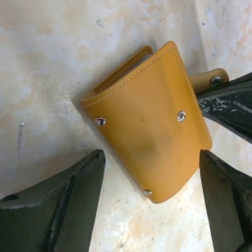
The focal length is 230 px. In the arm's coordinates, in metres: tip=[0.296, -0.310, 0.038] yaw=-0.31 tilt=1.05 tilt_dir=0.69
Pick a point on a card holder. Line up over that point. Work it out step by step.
Card holder: at (150, 126)
Spot straight below the gripper: (140, 153)
Offset right in the image ≈ 0.006 m
Offset up in the image ≈ 0.019 m
Image right, in the arm's axes = (cos(yaw), sin(yaw)) = (cos(-0.31), sin(-0.31)) = (0.952, -0.305)
Image up, in the arm's axes = (-sin(yaw), cos(yaw)) = (0.305, 0.952)
Move = offset right × image right + offset up × image up = 0.006 × (0.952, -0.305) + 0.019 × (0.305, 0.952) = (0.012, 0.016) m
Goal = tip + move = (0.296, -0.310) + (0.012, 0.016) = (0.308, -0.294) m
Distance to move = √(0.012² + 0.016²) = 0.02000 m
Lined up already (within 0.02 m)? 0.02000 ≥ 0.02, so no
